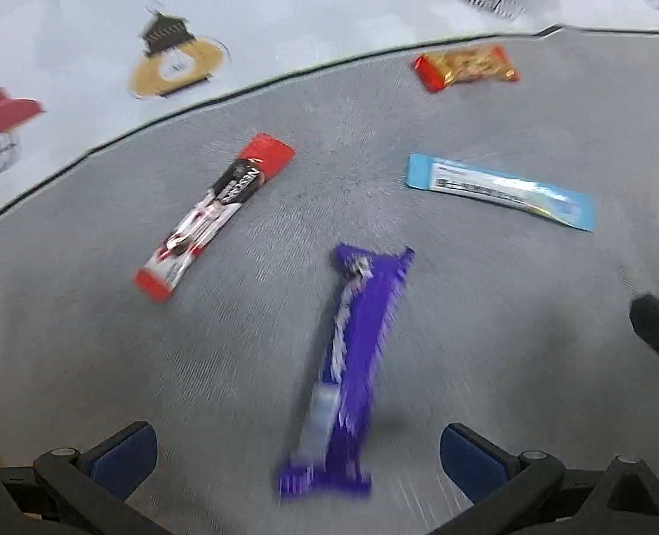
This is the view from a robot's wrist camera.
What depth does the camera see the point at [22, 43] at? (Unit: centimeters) Approximately 21.9 centimeters
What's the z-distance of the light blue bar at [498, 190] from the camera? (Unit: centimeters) Approximately 21.2 centimeters
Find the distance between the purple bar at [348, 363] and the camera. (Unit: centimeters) Approximately 16.6 centimeters
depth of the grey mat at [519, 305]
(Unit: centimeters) Approximately 19.1 centimeters
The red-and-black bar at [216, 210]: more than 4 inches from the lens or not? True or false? True
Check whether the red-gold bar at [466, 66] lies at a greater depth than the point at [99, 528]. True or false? True
